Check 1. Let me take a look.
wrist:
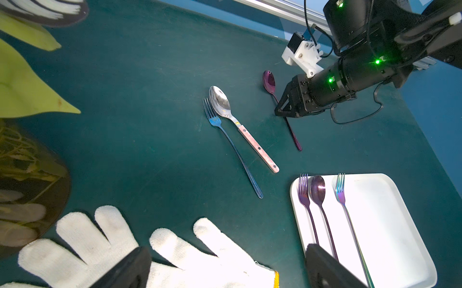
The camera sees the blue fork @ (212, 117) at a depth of 325 mm.
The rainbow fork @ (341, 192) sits 342 mm from the camera.
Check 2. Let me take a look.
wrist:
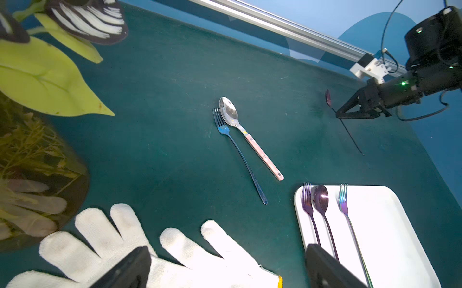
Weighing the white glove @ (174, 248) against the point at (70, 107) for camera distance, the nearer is the point at (70, 107).
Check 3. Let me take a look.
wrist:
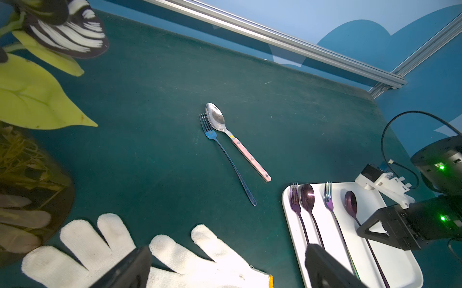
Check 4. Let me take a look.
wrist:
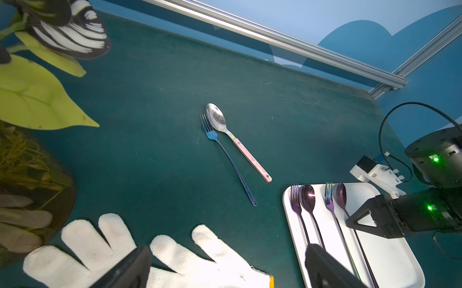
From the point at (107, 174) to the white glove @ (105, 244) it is 97 mm.
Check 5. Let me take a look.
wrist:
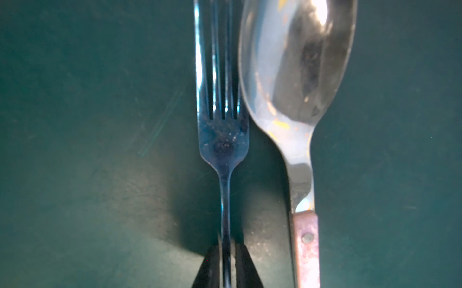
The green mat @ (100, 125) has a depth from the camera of 78 mm.
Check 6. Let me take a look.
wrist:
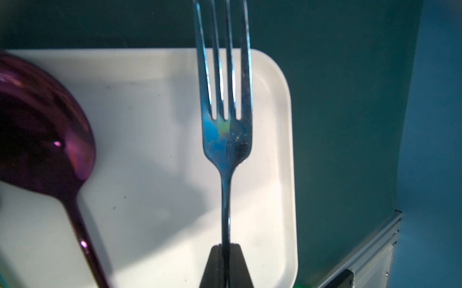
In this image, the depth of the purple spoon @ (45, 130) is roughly 63 mm.
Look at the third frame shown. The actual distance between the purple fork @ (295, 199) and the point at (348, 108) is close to 456 mm.
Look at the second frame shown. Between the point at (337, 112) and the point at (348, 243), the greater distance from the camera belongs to the point at (337, 112).
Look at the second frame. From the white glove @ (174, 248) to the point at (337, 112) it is 490 mm.
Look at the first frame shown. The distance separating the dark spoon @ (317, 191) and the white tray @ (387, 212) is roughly 202 mm.
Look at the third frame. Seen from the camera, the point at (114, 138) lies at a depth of 283 mm.
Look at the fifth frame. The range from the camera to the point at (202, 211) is 91 mm.
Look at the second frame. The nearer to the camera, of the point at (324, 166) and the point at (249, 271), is the point at (249, 271).
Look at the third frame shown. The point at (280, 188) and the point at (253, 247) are 124 mm apart.
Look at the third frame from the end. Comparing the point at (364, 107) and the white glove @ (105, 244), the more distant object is the point at (364, 107).
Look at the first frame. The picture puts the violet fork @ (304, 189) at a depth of 315 mm.
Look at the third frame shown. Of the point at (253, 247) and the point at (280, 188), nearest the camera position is the point at (253, 247).
